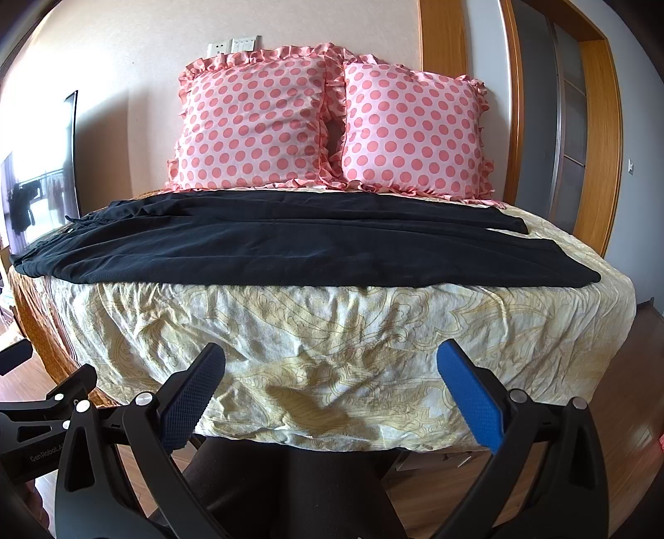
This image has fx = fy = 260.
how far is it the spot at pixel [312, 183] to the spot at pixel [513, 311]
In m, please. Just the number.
0.498
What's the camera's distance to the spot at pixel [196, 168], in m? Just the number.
0.581
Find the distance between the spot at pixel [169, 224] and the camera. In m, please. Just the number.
0.312
